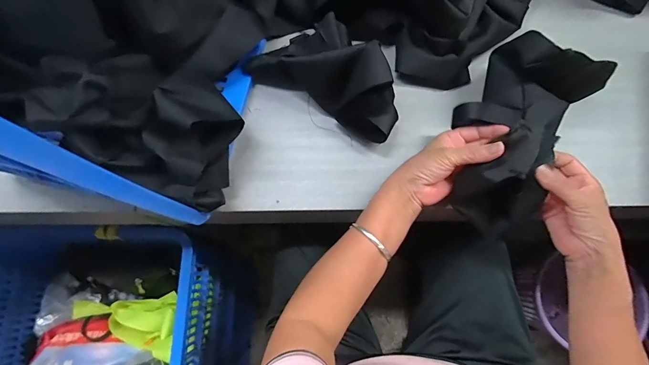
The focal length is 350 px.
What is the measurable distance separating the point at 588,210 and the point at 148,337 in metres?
0.792

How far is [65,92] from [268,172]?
245 millimetres

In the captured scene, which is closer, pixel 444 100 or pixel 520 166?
pixel 520 166

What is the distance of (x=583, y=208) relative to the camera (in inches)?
15.54

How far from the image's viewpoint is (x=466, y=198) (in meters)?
0.446

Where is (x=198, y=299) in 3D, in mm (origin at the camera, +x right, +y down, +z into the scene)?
(-246, 229, 686)

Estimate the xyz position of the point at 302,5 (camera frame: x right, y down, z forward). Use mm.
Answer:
(-33, -267, 529)

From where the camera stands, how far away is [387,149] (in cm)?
50.5

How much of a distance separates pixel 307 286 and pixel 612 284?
34.1 centimetres

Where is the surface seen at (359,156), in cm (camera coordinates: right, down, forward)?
(5.0, -3.7, 50.2)

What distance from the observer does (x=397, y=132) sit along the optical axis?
0.509 metres

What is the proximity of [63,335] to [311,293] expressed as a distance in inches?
25.78

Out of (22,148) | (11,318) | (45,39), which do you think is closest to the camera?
(22,148)

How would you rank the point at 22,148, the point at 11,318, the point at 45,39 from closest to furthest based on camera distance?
the point at 22,148, the point at 45,39, the point at 11,318

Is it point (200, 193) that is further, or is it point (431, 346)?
point (431, 346)

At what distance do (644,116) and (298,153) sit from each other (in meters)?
0.503

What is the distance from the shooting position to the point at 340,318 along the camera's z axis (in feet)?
1.303

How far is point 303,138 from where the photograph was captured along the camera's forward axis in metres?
0.510

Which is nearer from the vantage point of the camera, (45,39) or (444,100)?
(45,39)

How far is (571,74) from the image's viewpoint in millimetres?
411

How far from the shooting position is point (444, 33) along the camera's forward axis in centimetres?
46.6

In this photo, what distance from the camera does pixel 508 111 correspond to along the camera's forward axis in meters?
0.413

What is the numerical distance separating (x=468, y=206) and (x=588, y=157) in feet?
0.727
